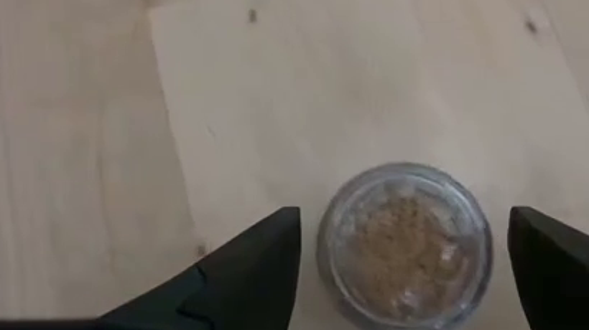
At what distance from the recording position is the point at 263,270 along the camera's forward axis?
78 mm

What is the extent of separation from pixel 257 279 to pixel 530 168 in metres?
0.110

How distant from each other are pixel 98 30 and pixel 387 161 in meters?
0.115

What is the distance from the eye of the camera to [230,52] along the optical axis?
16.8 centimetres

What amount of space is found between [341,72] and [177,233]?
77 mm

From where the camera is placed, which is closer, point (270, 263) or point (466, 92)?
point (270, 263)

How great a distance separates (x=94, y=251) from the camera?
0.532 feet

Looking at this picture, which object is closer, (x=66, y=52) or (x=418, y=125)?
(x=418, y=125)

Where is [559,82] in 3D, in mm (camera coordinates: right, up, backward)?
(91, 28, -147)

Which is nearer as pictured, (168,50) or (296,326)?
(296,326)

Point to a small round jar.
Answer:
(405, 251)

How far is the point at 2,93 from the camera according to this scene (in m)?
0.178

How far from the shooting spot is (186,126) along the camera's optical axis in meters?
0.165

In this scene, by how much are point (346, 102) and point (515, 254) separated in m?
0.080

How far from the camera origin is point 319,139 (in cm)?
15.7

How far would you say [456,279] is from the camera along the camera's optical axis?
4.10 inches

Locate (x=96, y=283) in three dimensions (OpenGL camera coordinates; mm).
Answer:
(-62, -38, -160)

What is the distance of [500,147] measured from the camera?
0.482ft
